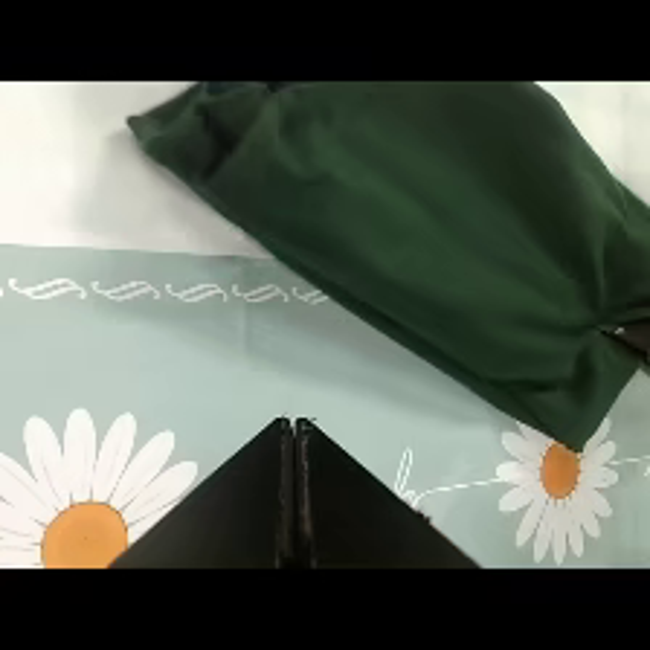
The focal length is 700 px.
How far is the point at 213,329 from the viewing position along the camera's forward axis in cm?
34.3

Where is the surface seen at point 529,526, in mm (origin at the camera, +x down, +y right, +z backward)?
(123, 146, -449)

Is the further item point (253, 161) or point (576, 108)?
point (576, 108)

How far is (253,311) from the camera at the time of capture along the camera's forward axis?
354 millimetres

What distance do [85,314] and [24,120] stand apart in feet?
0.285

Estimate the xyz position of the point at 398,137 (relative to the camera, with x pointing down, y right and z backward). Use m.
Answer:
(-0.112, 0.054, -0.393)

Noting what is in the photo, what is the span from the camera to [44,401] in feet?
0.991

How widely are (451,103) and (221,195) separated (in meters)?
0.157

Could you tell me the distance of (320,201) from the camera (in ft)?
1.192

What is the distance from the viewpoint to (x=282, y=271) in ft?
1.191

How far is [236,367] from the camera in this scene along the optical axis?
13.74 inches

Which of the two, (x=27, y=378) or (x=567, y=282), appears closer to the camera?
(x=27, y=378)

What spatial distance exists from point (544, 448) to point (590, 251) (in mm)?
132

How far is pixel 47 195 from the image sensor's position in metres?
0.304

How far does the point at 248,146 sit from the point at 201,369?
113 mm

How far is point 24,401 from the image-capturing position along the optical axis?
29.8cm

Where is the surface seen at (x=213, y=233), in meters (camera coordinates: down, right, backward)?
(-0.051, -0.044, -0.343)

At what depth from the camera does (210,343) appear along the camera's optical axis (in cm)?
34.2

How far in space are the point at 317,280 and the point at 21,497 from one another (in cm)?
17.9

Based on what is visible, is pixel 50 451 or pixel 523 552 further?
pixel 523 552

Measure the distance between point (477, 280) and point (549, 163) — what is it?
3.47 inches
